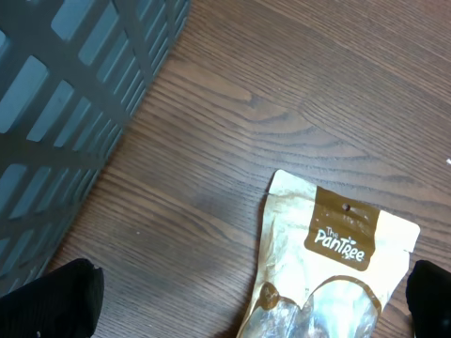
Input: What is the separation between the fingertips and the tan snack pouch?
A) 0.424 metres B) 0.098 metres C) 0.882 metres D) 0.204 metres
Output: D) 0.204 metres
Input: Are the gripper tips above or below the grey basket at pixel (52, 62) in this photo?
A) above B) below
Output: B) below
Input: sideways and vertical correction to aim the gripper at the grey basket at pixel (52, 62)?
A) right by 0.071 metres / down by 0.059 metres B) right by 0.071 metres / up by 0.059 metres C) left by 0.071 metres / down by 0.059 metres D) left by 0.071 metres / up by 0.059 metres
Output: D) left by 0.071 metres / up by 0.059 metres
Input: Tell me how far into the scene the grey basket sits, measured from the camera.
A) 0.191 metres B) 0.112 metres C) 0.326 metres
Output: B) 0.112 metres
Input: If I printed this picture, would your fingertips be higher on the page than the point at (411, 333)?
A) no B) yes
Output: B) yes
